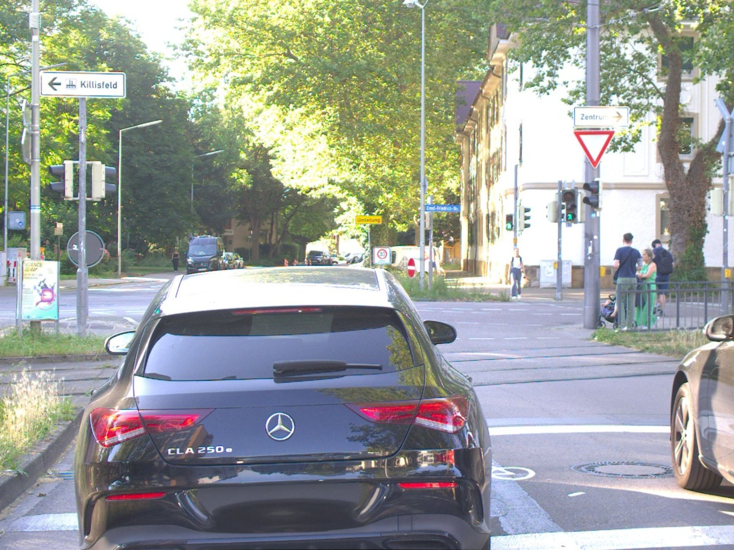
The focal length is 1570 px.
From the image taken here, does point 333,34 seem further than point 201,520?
Yes

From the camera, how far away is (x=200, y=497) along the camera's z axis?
588 cm

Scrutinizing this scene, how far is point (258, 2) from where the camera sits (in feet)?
211

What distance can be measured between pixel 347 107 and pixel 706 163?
25480mm

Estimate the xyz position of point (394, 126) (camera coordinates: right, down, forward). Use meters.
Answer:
(1.10, -5.83, 62.08)

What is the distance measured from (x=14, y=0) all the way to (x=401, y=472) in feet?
198

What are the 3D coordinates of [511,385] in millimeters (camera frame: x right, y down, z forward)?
(1719, 1300, 18706)

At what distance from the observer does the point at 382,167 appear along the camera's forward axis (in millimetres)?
66583

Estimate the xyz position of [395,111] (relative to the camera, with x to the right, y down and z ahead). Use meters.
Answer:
(1.13, -6.38, 61.76)

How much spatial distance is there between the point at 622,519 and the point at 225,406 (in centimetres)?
345

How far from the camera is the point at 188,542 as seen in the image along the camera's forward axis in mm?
5888

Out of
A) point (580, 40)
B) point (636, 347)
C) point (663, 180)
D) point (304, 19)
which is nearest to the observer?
point (636, 347)

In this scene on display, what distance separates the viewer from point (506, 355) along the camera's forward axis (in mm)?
23262

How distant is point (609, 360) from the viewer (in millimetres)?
22266

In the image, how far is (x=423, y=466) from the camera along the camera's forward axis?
19.7 feet

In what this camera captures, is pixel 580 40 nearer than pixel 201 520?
No

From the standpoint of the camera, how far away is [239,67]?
226 ft

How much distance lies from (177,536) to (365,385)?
912 millimetres

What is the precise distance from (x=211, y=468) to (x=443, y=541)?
929 mm

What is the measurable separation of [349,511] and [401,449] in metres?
0.31

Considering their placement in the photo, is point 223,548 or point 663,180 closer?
point 223,548

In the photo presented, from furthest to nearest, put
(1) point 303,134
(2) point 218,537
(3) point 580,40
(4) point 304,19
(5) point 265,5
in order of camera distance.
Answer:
(1) point 303,134 > (5) point 265,5 > (4) point 304,19 > (3) point 580,40 > (2) point 218,537

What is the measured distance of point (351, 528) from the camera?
233 inches
